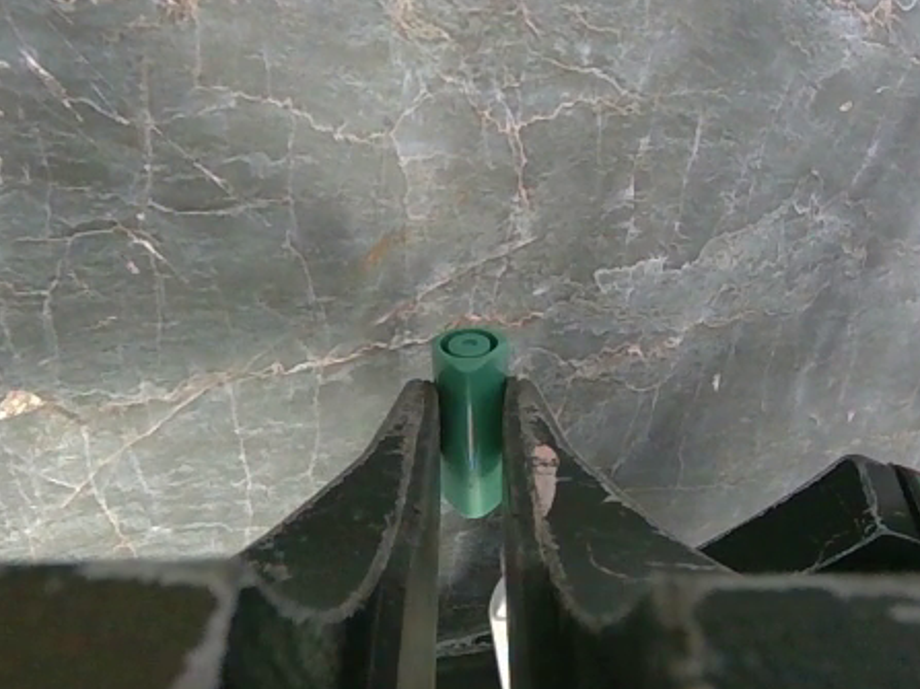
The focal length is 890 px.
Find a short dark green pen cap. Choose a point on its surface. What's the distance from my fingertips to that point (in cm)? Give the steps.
Where the fingertips would meet: pixel (471, 402), depth ≈ 14.9 cm
Short dark green pen cap: pixel (470, 389), depth ≈ 13.8 cm
Forward = object depth - fingertip depth = 13.8 - 14.9 = -1.1 cm
Right of the fingertips ≈ 0.0 cm
Down from the fingertips ≈ -0.3 cm
Straight-line distance = sqrt(forward^2 + right^2 + down^2) = sqrt((-1.1)^2 + 0.0^2 + (-0.3)^2) = 1.1 cm
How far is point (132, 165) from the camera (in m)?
0.130
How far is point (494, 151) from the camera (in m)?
0.163
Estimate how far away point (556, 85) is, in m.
0.164
